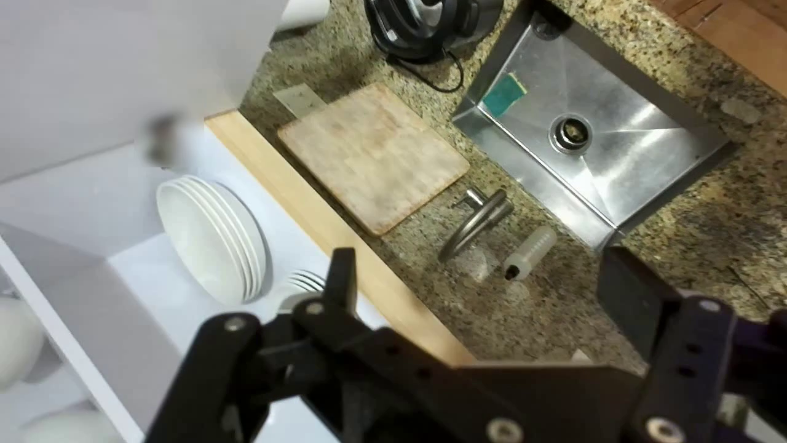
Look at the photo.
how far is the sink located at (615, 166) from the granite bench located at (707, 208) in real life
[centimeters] 27.2 centimeters
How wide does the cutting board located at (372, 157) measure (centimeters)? 37.6 centimeters
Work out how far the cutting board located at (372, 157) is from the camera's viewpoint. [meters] 1.141 meters
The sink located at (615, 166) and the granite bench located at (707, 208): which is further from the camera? The sink
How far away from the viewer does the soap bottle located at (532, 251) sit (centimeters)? 108.8 centimeters
